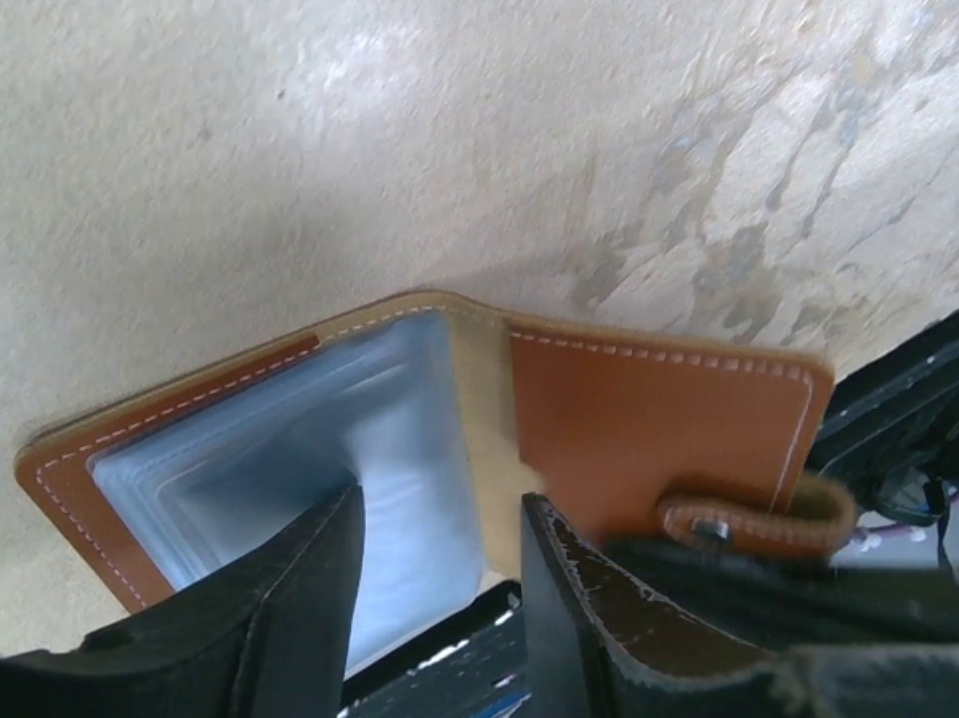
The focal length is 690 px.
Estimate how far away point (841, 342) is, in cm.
24.3
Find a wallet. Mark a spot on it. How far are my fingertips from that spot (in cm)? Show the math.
Where the fingertips would meet: pixel (438, 504), depth ≈ 14.8 cm
Wallet: pixel (438, 399), depth ≈ 15.7 cm
Ahead = object depth - fingertip depth = 15.7 - 14.8 = 0.9 cm
Right of the fingertips ≈ -0.1 cm
Down from the fingertips ≈ -2.2 cm
Straight-line distance = √(ahead² + right² + down²) = √(0.9² + (-0.1)² + (-2.2)²) = 2.4 cm
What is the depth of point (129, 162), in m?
0.102
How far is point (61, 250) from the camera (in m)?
0.105
